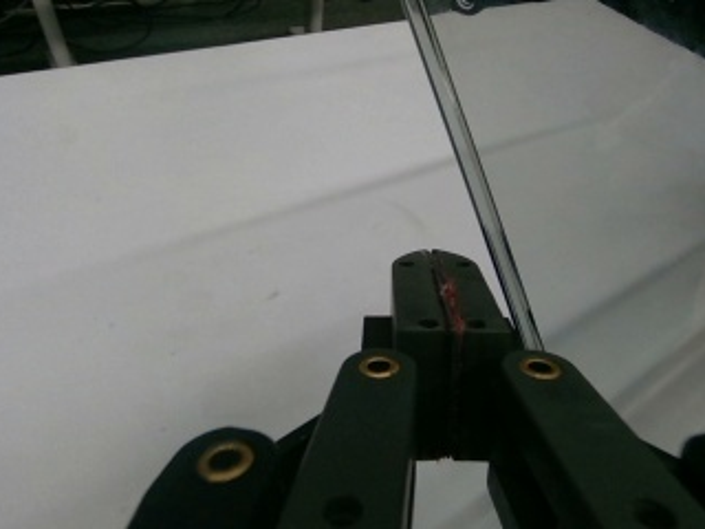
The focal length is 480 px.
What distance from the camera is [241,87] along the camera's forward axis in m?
0.257

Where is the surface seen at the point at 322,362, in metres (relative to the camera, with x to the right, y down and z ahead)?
(-0.009, 0.032, 0.156)

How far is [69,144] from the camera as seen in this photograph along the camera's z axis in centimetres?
21.3

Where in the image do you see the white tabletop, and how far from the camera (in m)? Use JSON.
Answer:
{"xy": [159, 221], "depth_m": 0.190}

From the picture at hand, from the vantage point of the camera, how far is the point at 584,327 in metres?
0.175

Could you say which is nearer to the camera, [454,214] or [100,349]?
[100,349]

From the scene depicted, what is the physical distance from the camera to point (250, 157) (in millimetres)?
220

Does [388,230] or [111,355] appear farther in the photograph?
[388,230]

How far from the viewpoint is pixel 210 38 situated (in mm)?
1621

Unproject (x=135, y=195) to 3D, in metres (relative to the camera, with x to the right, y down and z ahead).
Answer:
(-0.087, -0.028, 0.197)

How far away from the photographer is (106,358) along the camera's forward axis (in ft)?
0.495

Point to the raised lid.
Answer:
[468,166]

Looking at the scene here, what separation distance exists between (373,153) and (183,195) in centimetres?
8.9

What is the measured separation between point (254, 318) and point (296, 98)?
140 millimetres

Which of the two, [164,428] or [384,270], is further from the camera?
[384,270]

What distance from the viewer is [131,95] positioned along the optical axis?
241mm

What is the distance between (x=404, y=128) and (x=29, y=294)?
0.178m

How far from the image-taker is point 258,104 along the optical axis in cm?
24.8

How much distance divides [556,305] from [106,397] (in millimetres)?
157
